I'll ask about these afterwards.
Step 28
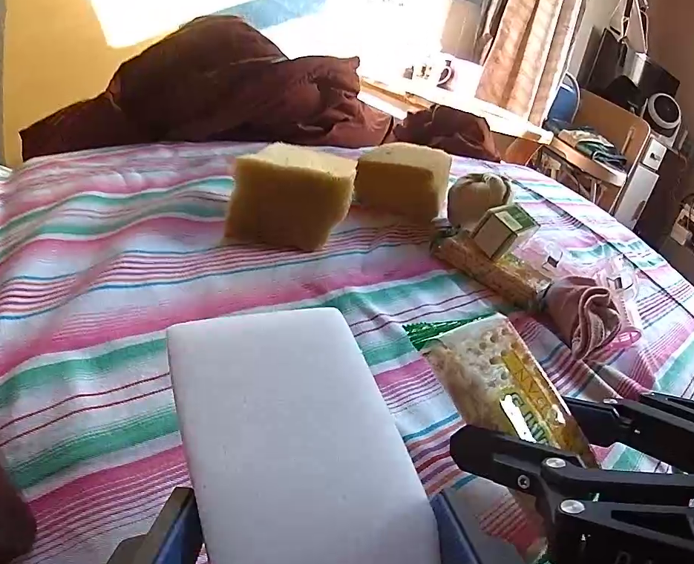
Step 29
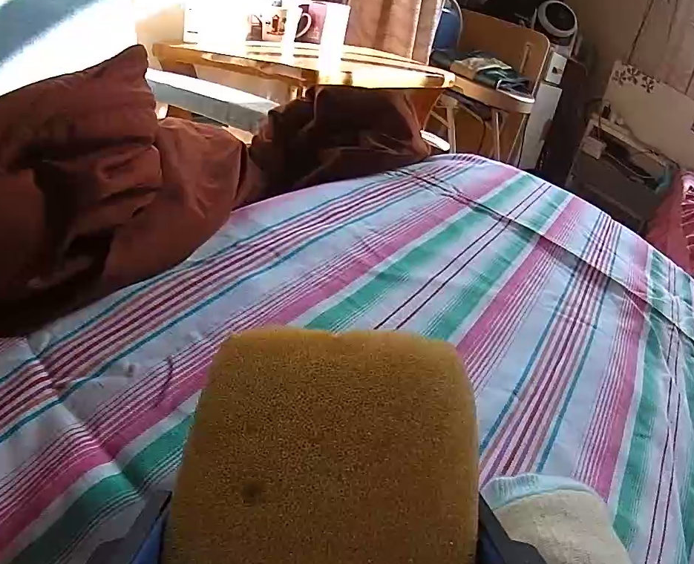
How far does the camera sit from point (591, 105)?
223.6 centimeters
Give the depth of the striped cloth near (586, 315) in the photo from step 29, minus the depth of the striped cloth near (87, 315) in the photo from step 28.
10.0 centimeters
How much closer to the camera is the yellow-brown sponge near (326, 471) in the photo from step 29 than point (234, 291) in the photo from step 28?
16.4 centimeters
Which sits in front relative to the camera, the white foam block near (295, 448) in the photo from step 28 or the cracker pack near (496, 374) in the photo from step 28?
the white foam block
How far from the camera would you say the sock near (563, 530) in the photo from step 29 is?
11.9 centimeters
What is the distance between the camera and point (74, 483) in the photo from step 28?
13.0 centimeters
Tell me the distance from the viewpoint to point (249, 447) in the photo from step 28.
10.6 centimeters
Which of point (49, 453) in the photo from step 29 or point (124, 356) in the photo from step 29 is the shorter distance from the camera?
point (49, 453) in the photo from step 29
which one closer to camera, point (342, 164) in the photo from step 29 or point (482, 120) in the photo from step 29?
point (342, 164) in the photo from step 29
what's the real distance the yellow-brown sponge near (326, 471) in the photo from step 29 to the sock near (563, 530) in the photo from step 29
8.7 centimeters
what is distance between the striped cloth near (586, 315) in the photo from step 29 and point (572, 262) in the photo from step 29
8.0 centimeters
